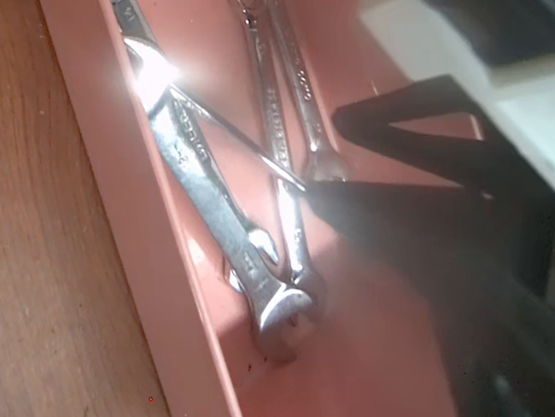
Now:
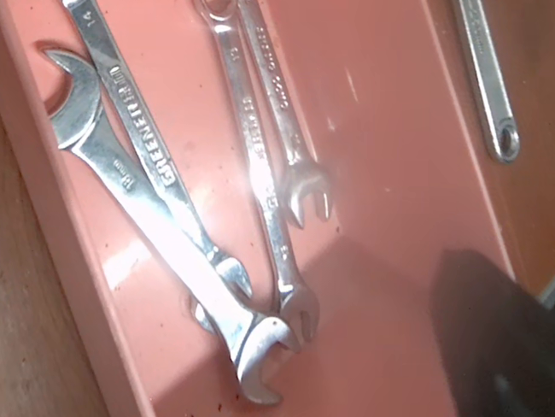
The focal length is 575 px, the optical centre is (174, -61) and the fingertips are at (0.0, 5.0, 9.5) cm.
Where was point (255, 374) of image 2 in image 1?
[277, 338]
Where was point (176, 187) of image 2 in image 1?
[211, 164]
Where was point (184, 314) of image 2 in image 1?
[220, 277]
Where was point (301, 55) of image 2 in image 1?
[323, 54]
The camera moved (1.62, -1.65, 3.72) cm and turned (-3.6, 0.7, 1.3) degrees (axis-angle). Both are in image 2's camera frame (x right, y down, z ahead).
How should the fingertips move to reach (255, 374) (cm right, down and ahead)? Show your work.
In image 1: (277, 338)
Lens distortion: small
Corrected for the turn = (277, 338) rotated by (3.6, -0.7, -1.3) degrees = (274, 284)
Parallax in y = 284 - 374 = -90 px
Pixels from centre = 284 - (-61) = 345 px
Depth = (focal length · move down - pixels from centre · move ahead) / parallax = (575 · (-1.65) - 345 · 3.72) / (-90) = (-948.75 - 1283.4) / (-90) = -2232.15 / (-90) = 24.8 cm
Right of the camera ≈ 3.5 cm
Down from the camera ≈ 17.6 cm
Offset = (right, down, depth) - fingertips = (3.5, 17.6, 24.8) - (0.0, 5.0, 9.5) = (3.5, 12.6, 15.3) cm
If I closed now, would that point be between the fingertips? no
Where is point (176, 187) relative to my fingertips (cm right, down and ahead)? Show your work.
In image 1: (211, 164)
Lens distortion: small
Corrected for the turn = (211, 164) rotated by (3.6, -0.7, -1.3) degrees = (208, 122)
Parallax in y = 122 - 187 = -65 px
Pixels from centre = 122 - (-61) = 183 px
Depth = (focal length · move down - pixels from centre · move ahead) / parallax = (575 · (-1.65) - 183 · 3.72) / (-65) = (-948.75 - 680.76) / (-65) = -1629.51 / (-65) = 25.1 cm
Right of the camera ≈ 0.1 cm
Down from the camera ≈ 10.1 cm
Offset = (right, down, depth) - fingertips = (0.1, 10.1, 25.1) - (0.0, 5.0, 9.5) = (0.1, 5.1, 15.6) cm
If I closed now, would that point be between the fingertips? no
